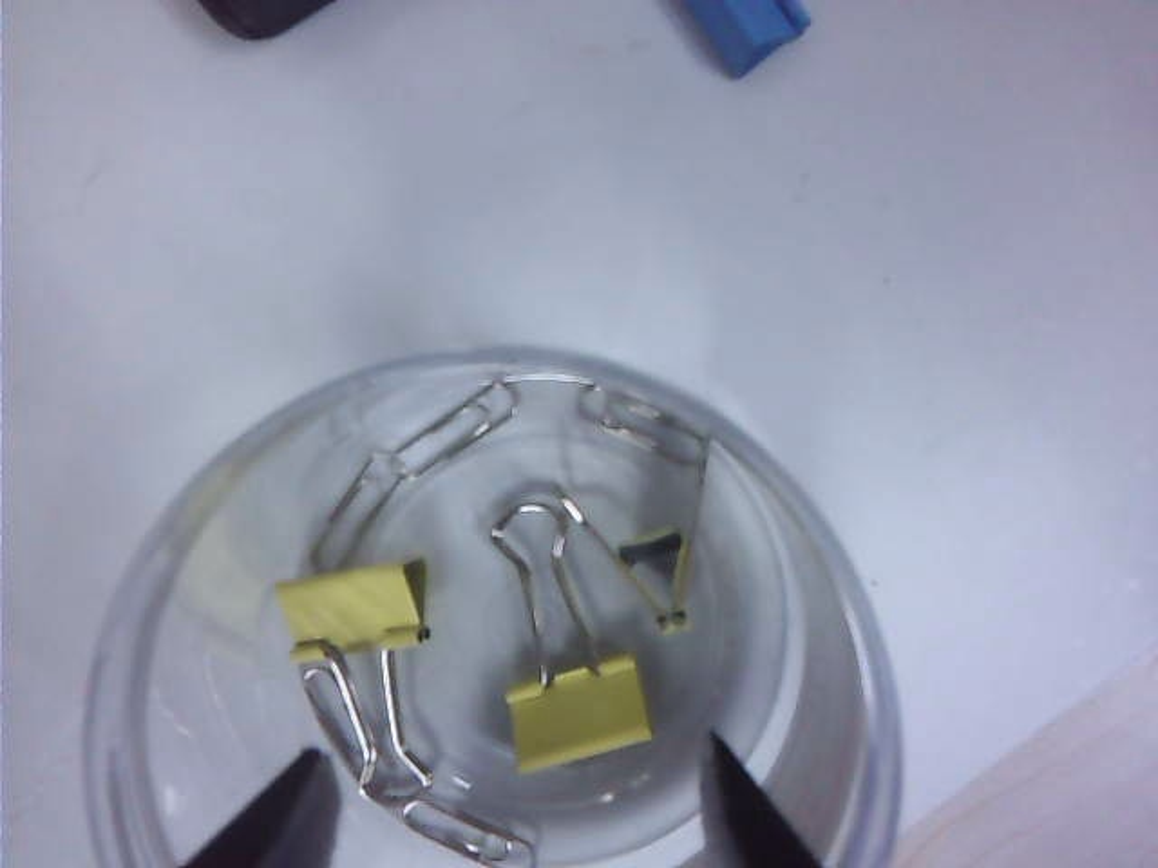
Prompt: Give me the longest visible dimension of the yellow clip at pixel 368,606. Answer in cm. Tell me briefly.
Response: Best guess, 2.6 centimetres.

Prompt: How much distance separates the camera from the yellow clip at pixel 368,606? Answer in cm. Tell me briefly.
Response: Its depth is about 15.2 centimetres.

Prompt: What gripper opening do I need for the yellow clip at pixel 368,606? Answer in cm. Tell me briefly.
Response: Around 1.5 centimetres across.

